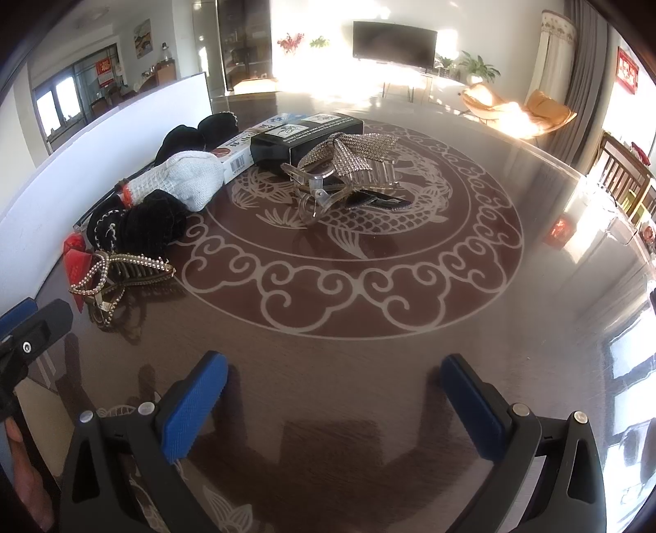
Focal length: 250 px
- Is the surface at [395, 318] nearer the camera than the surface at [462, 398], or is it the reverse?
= surface at [462, 398]
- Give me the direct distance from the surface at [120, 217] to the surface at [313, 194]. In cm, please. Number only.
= 14.2
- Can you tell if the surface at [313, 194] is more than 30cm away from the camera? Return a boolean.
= false
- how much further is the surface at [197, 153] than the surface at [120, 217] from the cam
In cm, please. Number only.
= 2.9
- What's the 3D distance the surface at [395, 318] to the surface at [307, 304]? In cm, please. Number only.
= 4.7
